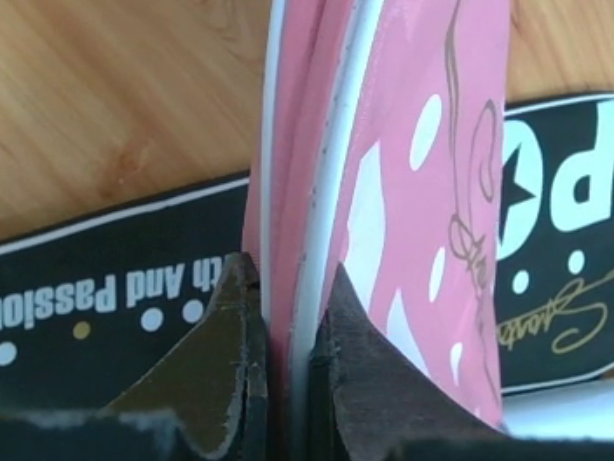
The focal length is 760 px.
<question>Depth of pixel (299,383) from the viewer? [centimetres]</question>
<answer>9.2 centimetres</answer>
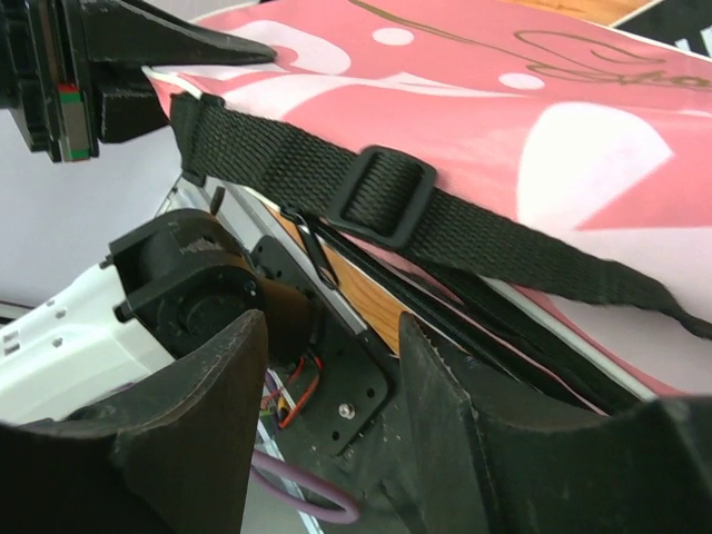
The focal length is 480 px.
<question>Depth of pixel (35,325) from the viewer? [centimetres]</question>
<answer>26.3 centimetres</answer>
